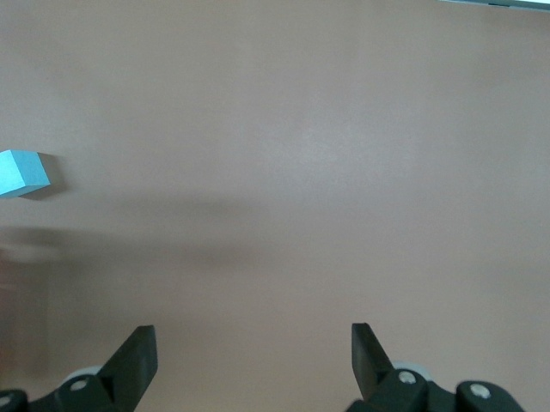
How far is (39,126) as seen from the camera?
1.809ft

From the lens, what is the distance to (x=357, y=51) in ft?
1.818

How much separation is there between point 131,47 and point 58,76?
13.1 cm

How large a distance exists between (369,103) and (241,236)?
0.315 m

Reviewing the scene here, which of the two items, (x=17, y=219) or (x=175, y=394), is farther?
(x=175, y=394)

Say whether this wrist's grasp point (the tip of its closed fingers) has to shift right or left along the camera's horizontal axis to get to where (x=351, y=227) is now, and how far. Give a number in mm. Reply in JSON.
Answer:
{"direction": "right", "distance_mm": 140}

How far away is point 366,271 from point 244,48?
43.6 centimetres

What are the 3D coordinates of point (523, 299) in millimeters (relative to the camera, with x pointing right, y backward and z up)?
(452, -604, -170)

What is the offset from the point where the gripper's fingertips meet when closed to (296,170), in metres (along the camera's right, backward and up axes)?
(0.045, -0.407, 0.123)

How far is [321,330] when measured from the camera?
60.0 centimetres

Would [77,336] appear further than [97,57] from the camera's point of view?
Yes

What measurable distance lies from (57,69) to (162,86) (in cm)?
17.5

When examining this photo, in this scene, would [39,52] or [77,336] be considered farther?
[77,336]

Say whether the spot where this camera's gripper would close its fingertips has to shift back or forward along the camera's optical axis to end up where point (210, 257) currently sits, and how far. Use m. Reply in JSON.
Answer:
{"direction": "forward", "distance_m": 0.417}

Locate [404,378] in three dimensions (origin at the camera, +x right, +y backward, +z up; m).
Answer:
(0.040, -0.104, -0.054)

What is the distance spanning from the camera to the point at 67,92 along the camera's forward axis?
1.796 feet

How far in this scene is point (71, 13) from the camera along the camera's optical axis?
1.759ft

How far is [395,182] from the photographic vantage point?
1.894ft

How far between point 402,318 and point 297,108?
42.0 centimetres

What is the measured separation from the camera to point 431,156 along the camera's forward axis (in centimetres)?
57.4

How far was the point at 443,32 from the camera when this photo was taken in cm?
55.4

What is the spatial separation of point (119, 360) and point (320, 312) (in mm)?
515

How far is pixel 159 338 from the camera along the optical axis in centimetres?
59.3

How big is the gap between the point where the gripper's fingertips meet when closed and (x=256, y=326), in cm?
46.0

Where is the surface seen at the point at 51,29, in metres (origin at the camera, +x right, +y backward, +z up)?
(-0.369, -0.538, 0.290)
